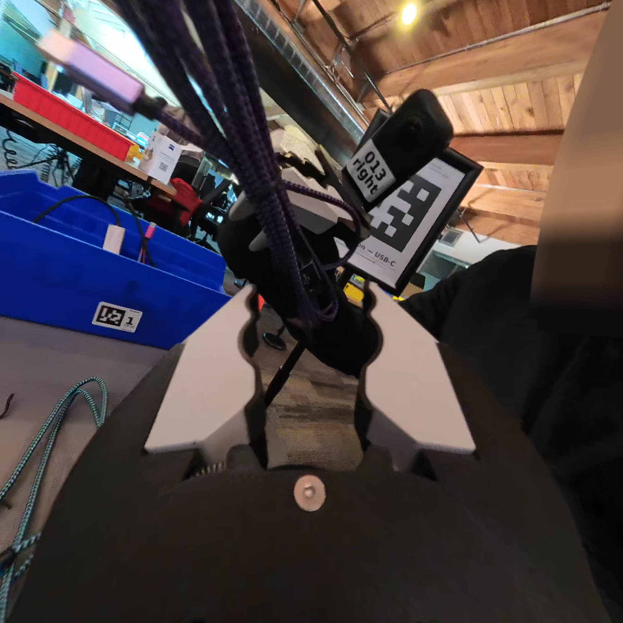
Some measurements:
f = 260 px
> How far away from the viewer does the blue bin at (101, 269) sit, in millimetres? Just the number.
258
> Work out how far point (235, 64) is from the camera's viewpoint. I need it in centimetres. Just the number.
6.8
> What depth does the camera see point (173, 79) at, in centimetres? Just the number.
6.4
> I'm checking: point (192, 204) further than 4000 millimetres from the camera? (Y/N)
N.
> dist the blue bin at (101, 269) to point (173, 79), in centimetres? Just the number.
26.0
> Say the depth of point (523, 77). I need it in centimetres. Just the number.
227.4
